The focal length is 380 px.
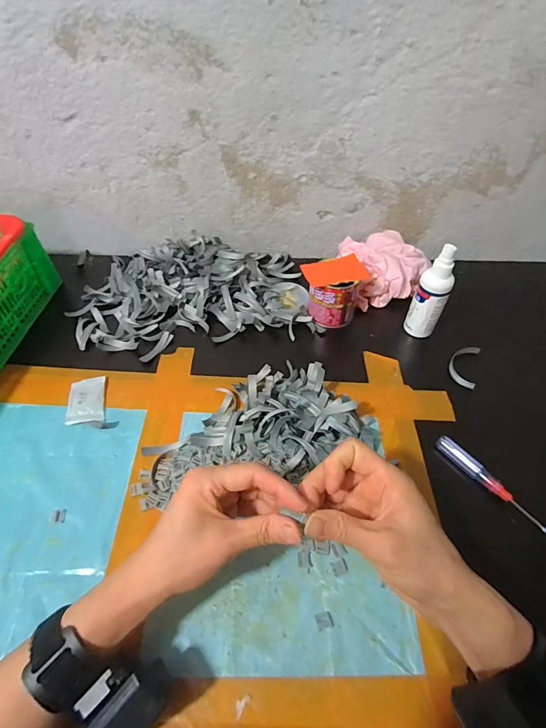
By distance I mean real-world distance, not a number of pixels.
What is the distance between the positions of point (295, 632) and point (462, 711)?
4.93 inches

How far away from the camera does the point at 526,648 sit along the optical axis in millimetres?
248

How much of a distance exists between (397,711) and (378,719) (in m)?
0.01

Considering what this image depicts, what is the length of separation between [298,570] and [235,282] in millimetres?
379

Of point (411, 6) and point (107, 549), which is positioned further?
point (411, 6)

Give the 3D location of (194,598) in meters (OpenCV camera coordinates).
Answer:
(-0.066, 0.197, 0.323)

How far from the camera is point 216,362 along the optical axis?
0.51 metres

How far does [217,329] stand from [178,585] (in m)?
0.34

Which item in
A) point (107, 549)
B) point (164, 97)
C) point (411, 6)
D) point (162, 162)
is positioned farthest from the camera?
point (162, 162)

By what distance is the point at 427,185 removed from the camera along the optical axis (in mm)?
555

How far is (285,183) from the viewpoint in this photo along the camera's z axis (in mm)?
558

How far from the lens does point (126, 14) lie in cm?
42.1

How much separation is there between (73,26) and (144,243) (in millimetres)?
272

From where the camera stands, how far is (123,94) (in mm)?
476

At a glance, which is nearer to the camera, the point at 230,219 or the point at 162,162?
the point at 162,162

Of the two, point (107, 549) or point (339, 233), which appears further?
point (339, 233)

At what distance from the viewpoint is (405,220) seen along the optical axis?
1.956ft

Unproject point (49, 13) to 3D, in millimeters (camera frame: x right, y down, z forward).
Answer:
(-246, -385, 419)

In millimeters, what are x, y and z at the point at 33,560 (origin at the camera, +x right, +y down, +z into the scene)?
(-212, 173, 338)

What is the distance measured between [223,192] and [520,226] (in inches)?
18.43

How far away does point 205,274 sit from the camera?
1.816 feet

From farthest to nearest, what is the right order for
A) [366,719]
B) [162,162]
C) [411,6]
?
[162,162], [411,6], [366,719]

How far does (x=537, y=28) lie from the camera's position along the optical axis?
0.43 metres
